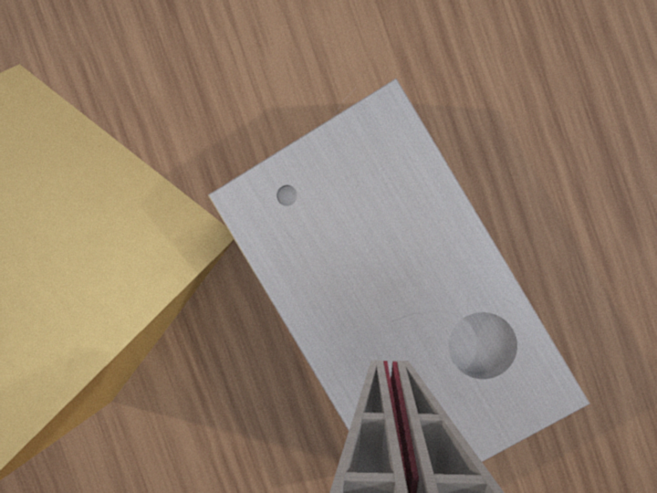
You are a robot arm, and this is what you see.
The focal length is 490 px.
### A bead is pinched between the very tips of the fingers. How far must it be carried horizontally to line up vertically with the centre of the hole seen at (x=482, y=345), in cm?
3.9cm.

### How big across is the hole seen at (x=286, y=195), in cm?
0.8cm.

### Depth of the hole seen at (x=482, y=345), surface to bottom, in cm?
0.8cm.

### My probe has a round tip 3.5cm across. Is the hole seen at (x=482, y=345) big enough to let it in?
Nope.

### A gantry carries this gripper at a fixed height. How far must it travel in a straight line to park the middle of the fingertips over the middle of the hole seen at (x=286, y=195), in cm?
5.8cm.

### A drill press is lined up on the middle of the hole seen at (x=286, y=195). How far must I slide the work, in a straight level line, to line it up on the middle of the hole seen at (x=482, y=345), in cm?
9.0cm.

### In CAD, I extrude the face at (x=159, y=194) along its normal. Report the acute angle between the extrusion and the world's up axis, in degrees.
41°.

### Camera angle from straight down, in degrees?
5°.

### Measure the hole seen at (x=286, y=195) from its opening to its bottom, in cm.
0.5cm.

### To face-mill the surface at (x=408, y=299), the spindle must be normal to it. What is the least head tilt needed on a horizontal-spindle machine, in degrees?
90°.

